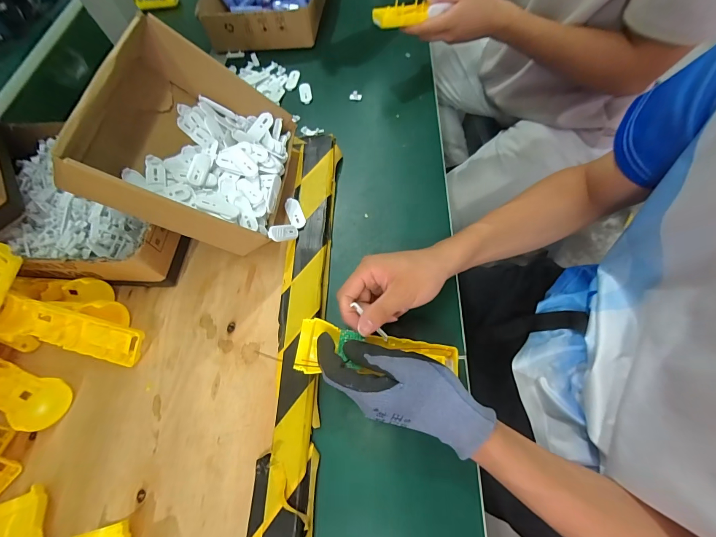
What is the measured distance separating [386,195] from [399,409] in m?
0.291

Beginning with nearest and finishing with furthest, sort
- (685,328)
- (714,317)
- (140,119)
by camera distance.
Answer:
(714,317)
(685,328)
(140,119)

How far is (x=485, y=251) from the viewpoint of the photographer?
367 millimetres

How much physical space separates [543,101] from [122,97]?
26.97 inches

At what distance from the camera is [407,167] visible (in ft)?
1.597

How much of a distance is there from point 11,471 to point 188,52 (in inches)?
19.18

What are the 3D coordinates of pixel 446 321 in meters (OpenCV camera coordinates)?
(0.101, 0.060, 0.372)

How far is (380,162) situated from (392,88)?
0.166 meters

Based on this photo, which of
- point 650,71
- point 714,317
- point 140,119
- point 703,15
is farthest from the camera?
point 650,71

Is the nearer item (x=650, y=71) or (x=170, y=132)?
(x=170, y=132)

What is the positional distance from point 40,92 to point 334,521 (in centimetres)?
115.1

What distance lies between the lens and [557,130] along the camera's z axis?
63.4 centimetres

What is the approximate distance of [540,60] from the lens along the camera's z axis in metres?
0.536

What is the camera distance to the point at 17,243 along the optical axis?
15.01 inches

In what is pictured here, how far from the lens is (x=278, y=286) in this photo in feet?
1.309

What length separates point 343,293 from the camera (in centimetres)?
33.1

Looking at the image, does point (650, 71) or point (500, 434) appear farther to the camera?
point (650, 71)

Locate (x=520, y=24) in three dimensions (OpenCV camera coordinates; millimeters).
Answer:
(248, -373, 500)

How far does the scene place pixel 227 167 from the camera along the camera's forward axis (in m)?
0.412

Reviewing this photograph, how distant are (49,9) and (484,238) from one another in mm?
1211

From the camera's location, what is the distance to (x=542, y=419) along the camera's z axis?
0.411m

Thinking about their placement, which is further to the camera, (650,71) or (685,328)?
(650,71)

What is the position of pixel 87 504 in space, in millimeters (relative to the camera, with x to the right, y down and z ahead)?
(-261, 228, 316)
